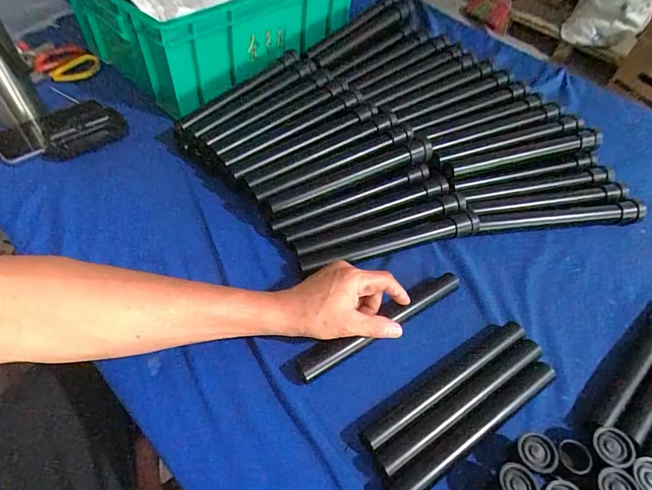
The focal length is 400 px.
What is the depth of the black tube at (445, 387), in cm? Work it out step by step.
Edges: (363, 442), (517, 323)
Actual size ≈ 20.2 cm
Size in the image = √((517 - 363)² + (442 - 323)²) = 195 px
Depth = focal length × actual size / size in the image = 400 × 20.2 / 195 = 41.4 cm
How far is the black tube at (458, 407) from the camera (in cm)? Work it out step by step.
Edges: (379, 466), (536, 344)
Actual size ≈ 20.2 cm
Size in the image = √((536 - 379)² + (466 - 344)²) = 199 px
Depth = focal length × actual size / size in the image = 400 × 20.2 / 199 = 40.6 cm
